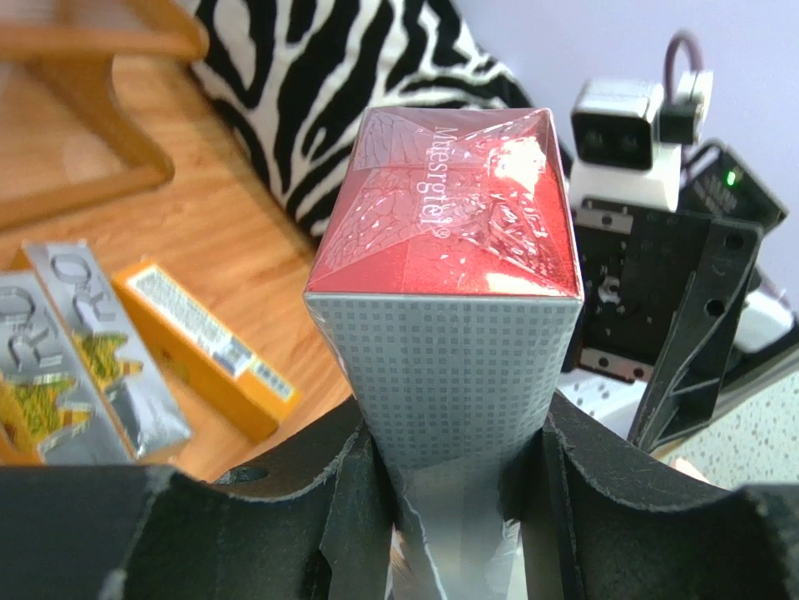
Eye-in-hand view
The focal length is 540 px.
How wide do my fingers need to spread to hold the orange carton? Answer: 2.2 inches
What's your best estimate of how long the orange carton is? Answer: 7.1 inches
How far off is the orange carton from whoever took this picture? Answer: 17.9 inches
